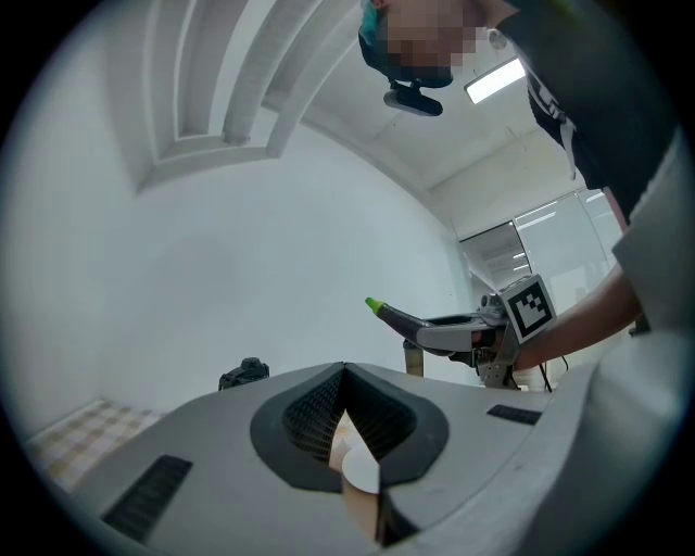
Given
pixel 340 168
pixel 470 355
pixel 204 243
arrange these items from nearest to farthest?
pixel 470 355 → pixel 204 243 → pixel 340 168

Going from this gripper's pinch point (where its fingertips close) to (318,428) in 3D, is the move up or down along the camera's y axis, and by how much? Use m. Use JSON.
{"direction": "down", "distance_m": 0.030}

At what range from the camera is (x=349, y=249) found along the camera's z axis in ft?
2.79

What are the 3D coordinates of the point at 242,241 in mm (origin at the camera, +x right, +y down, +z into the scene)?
(-390, -131, 537)

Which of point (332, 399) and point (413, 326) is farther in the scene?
point (413, 326)

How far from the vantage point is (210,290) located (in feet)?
1.42

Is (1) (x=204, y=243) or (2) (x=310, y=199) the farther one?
(2) (x=310, y=199)

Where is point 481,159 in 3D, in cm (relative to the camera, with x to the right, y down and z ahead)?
(232.0, -206.5, 200.9)

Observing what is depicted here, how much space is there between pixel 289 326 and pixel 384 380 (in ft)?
1.81

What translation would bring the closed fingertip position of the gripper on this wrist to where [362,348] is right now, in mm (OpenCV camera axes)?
(56, 279, 620)

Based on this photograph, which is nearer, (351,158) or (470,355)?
(470,355)

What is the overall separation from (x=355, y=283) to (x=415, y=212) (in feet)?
4.14

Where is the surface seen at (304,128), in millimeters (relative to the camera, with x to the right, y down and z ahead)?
(-317, -1077, 924)

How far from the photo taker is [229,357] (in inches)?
16.35

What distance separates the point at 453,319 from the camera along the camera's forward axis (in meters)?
0.25

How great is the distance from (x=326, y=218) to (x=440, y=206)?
2.79 m

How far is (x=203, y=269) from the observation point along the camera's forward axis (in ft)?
1.42

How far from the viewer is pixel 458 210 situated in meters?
2.46

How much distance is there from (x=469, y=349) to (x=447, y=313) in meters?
1.54

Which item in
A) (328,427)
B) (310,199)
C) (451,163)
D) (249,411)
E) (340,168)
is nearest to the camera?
(249,411)

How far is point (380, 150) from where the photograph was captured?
191.5 centimetres

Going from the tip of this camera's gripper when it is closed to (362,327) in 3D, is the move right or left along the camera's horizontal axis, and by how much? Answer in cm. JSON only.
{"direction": "right", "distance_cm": 5.8}

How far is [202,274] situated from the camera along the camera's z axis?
16.88 inches

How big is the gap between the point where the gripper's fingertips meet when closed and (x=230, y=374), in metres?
0.28

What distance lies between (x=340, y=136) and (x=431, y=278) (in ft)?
5.68

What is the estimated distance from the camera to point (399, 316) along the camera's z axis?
24.8 cm

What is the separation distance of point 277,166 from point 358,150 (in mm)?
1297
